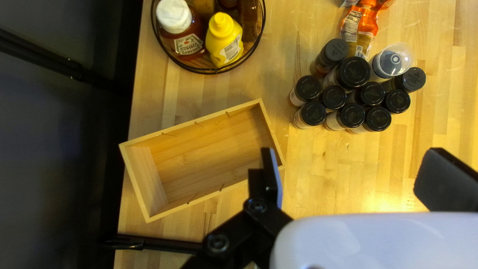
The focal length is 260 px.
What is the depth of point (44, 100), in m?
0.539
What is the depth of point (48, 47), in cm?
55.4
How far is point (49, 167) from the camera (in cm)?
56.0
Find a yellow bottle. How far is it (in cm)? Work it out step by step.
Pixel: (224, 46)
Endpoints: (205, 40), (241, 38)
Apparent span = sqrt((241 - 205)^2 + (40 - 38)^2) = 36 px
True span ≈ 6.7 cm
Depth = focal length * true span / apparent span = 260 * 6.7 / 36 = 48.4 cm
